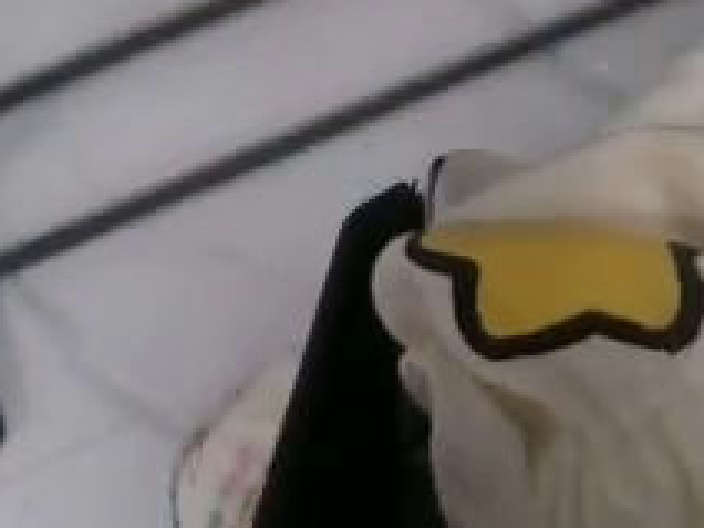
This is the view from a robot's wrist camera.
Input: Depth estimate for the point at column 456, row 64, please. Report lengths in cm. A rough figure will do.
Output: Depth: 88cm.
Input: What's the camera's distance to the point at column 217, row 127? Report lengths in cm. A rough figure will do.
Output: I'd say 89cm.
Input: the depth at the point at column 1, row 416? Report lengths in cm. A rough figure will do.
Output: Estimated at 84cm.
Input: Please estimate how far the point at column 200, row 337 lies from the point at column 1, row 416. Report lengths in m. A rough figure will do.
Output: Somewhere around 0.17m.
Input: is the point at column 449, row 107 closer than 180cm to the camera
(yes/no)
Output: Yes
